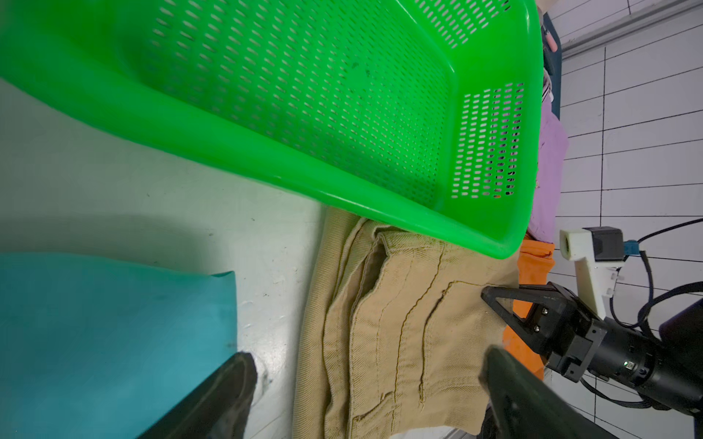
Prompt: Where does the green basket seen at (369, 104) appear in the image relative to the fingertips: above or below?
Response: above

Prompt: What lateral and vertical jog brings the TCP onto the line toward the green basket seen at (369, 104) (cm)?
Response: right: 1.3, up: 7.2

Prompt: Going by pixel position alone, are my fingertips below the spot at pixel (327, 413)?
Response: no

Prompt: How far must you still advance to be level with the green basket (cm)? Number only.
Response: 20.4

